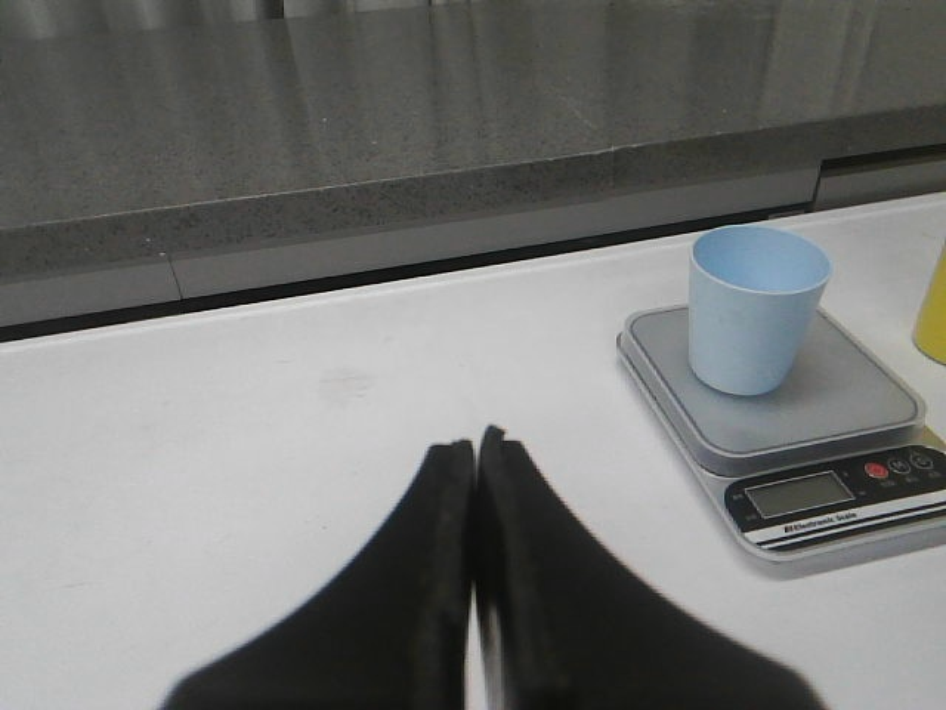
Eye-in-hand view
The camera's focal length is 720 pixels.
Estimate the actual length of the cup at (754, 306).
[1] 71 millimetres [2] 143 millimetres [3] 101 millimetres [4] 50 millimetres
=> 3
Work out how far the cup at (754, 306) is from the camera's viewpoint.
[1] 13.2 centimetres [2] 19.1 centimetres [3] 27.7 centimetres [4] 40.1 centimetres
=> 4
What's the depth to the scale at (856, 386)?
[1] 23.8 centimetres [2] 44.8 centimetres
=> 2
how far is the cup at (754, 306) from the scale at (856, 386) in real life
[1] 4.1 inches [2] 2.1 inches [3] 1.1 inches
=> 1
